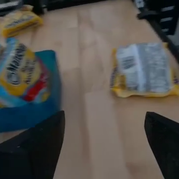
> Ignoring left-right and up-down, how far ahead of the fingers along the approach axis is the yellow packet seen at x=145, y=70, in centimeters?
17.4 cm in the pointing direction.
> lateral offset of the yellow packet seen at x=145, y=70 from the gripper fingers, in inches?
Estimate: 3.2 in right.
